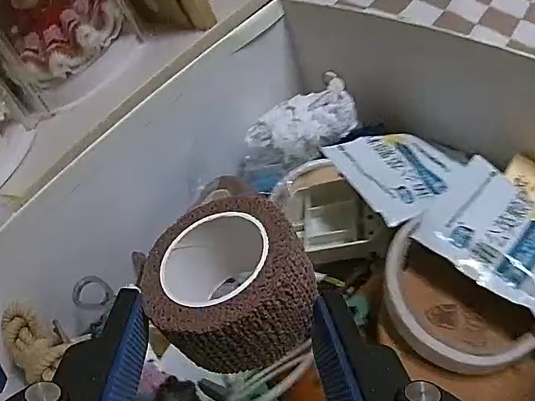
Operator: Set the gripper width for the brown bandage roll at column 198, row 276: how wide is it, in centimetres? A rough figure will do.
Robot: I'd say 4 cm.
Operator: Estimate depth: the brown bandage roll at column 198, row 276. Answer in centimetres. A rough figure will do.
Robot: It's about 12 cm away.
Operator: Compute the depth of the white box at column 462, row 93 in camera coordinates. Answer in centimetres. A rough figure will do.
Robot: The camera is 26 cm from the white box at column 462, row 93.
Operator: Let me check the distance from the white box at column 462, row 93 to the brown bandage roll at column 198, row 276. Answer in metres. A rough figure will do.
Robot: Roughly 0.21 m.
